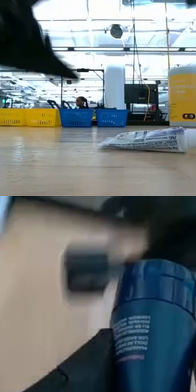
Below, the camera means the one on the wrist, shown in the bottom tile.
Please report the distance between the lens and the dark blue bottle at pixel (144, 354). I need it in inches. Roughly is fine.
Roughly 3in from the viewpoint.

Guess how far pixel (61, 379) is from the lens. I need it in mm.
Estimated at 69mm.

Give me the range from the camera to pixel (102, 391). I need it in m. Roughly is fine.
Maybe 0.08m.

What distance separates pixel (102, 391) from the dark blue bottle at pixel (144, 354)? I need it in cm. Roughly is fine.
The distance is about 2cm.

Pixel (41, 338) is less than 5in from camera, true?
no

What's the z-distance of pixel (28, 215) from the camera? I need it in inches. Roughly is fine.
Estimated at 21in.

